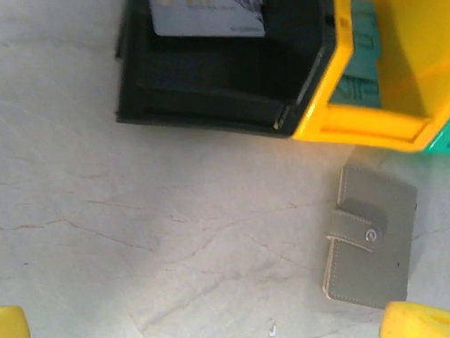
Measuring x from the photo's centre, increasing to the left, is the grey card holder at (x=370, y=232)'s horizontal error positive or negative? Answer: negative
With the least rotation, the arm should get the grey card holder at (x=370, y=232) off the edge of the image. Should the camera yaw right or left? Answer: left
